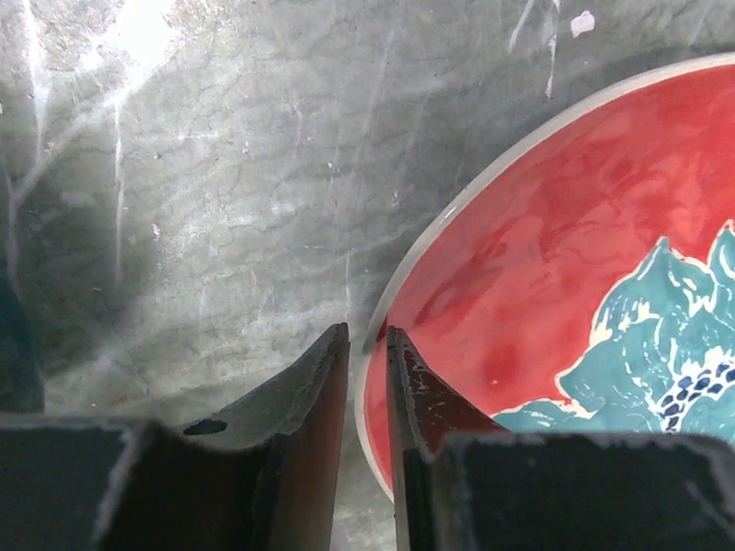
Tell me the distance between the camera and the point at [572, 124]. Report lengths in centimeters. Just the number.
13.8
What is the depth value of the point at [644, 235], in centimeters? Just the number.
16.5
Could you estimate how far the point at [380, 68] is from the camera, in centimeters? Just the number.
14.2
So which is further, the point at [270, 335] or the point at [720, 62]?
point at [270, 335]
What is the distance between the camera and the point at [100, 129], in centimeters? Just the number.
14.1
